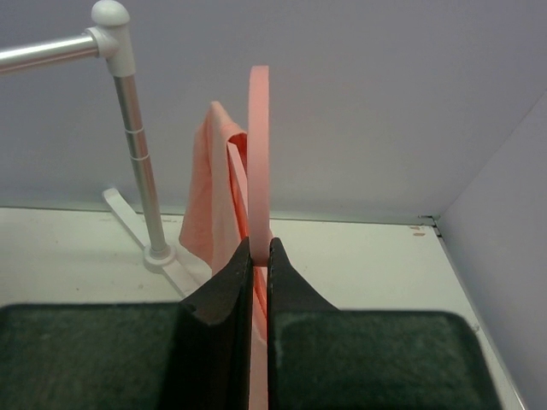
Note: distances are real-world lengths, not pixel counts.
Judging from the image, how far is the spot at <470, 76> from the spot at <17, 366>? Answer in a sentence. A straight line from the spot at <470, 76> to the spot at <17, 366> would be 67.5 centimeters long.
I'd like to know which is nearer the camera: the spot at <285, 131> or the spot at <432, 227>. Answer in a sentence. Comparing how far the spot at <285, 131> and the spot at <432, 227> are from the camera, the nearer is the spot at <285, 131>.
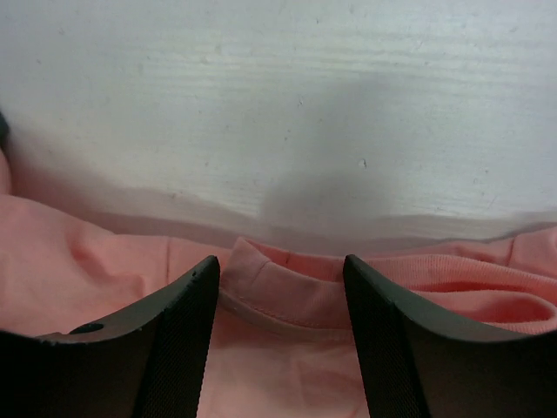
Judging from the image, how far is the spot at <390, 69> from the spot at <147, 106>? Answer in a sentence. A straight line from the spot at <390, 69> to the spot at <147, 106> would be 11.6 centimeters long.
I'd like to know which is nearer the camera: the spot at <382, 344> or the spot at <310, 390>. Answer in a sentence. Comparing how far the spot at <382, 344> and the spot at <310, 390> are from the camera, the nearer is the spot at <382, 344>.
